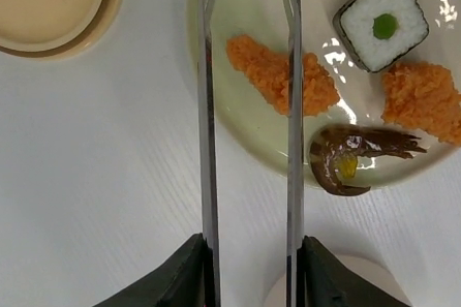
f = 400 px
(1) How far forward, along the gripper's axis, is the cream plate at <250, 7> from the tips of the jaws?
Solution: Around 161 mm
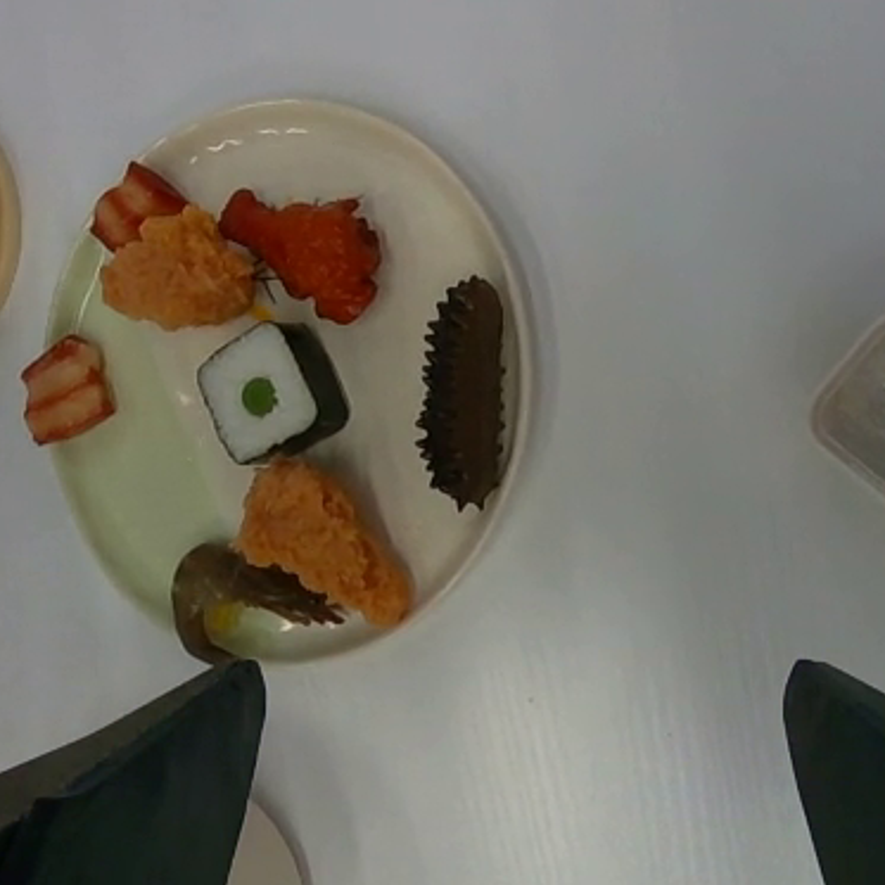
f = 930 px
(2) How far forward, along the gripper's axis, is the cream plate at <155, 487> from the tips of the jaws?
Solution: Around 183 mm
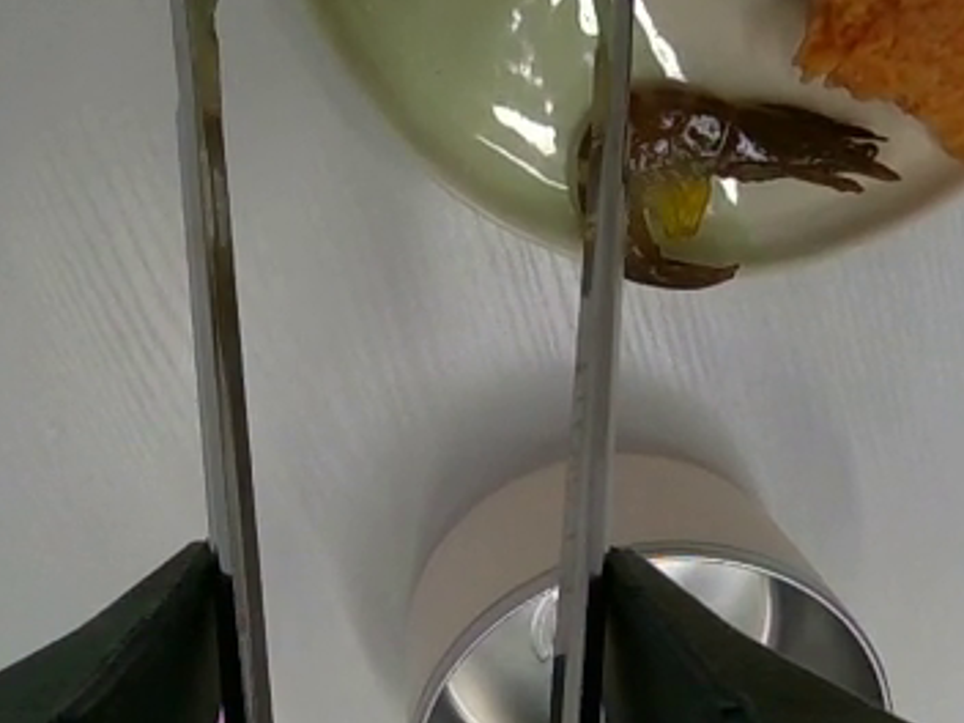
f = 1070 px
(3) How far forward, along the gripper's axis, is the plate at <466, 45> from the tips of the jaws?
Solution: Around 143 mm
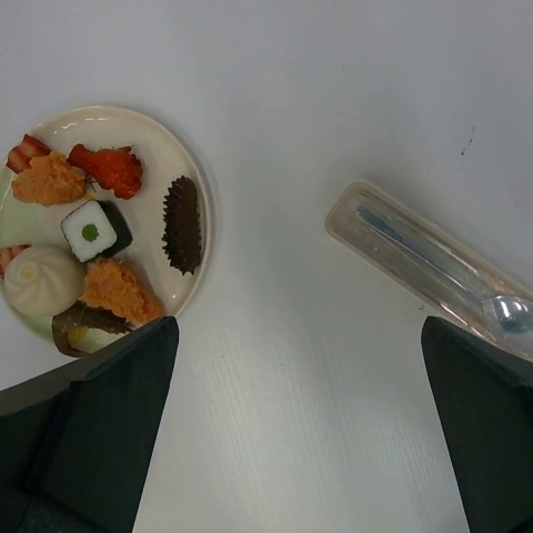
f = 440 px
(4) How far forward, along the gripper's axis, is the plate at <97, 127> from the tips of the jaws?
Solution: Around 252 mm
